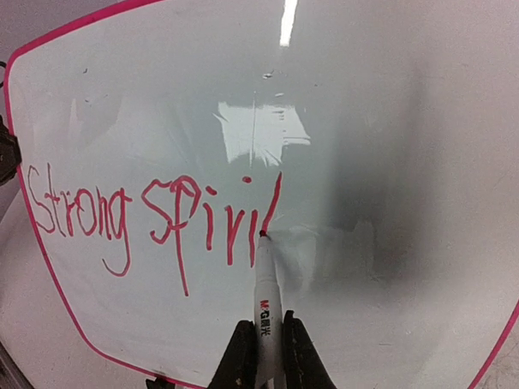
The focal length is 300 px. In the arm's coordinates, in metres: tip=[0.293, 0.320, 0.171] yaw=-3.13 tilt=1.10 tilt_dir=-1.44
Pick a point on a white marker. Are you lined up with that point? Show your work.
White marker: pixel (271, 376)
Spot straight below the gripper: (274, 330)
Offset right in the picture ≈ 0.004 m
Offset up in the picture ≈ -0.016 m
Picture right, in the arm's axes = (cos(yaw), sin(yaw)) = (cos(-3.13), sin(-3.13)) = (-1.000, -0.012)
Picture up, in the arm's axes = (-sin(yaw), cos(yaw)) = (0.012, -1.000)
Move = offset right × picture right + offset up × picture up = 0.004 × (-1.000, -0.012) + (-0.016) × (0.012, -1.000) = (-0.004, 0.016) m
Goal = tip + move = (0.293, 0.320) + (-0.004, 0.016) = (0.289, 0.336) m
Length of the move = √((-0.004)² + 0.016²) = 0.016 m
Lined up (within 0.02 m)? 0.016 < 0.02, so yes
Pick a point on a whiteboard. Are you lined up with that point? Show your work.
Whiteboard: pixel (356, 118)
Spot straight below the gripper: (274, 330)
Offset right in the picture ≈ 0.040 m
Offset up in the picture ≈ 0.079 m
Picture right, in the arm's axes = (cos(yaw), sin(yaw)) = (cos(-3.13), sin(-3.13)) = (-1.000, -0.012)
Picture up, in the arm's axes = (-sin(yaw), cos(yaw)) = (0.012, -1.000)
Move = offset right × picture right + offset up × picture up = 0.040 × (-1.000, -0.012) + 0.079 × (0.012, -1.000) = (-0.039, -0.079) m
Goal = tip + move = (0.293, 0.320) + (-0.039, -0.079) = (0.254, 0.241) m
Length of the move = √((-0.039)² + (-0.079)²) = 0.088 m
Lined up (within 0.02 m)? 0.088 ≥ 0.02, so no
